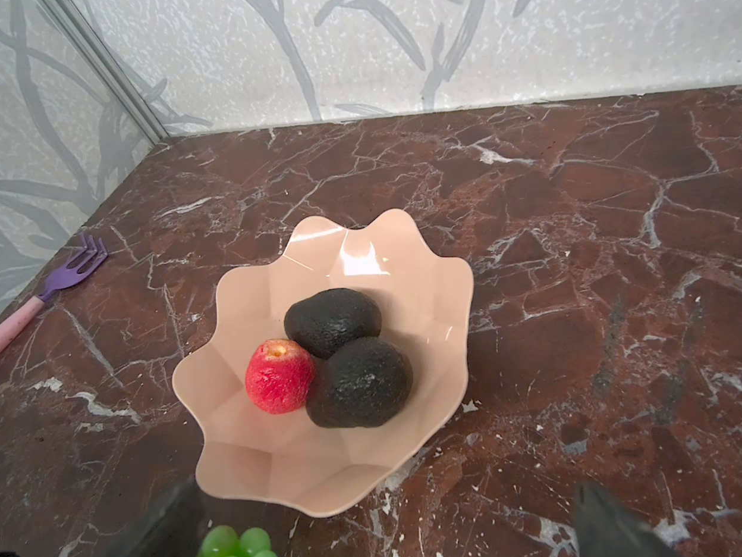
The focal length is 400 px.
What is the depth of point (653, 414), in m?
0.28
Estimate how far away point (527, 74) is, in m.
0.54
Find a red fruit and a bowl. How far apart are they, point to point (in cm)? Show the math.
Red fruit: at (279, 375), depth ≈ 31.5 cm
Bowl: at (319, 481), depth ≈ 27.8 cm
Gap across the image ≈ 7.0 cm
Depth gap = 31.5 - 27.8 = 3.7 cm
Straight-line distance = √(gap across the image² + depth gap²) = √(7.0² + 3.7²) = 7.9 cm
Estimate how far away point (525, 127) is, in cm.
50.1
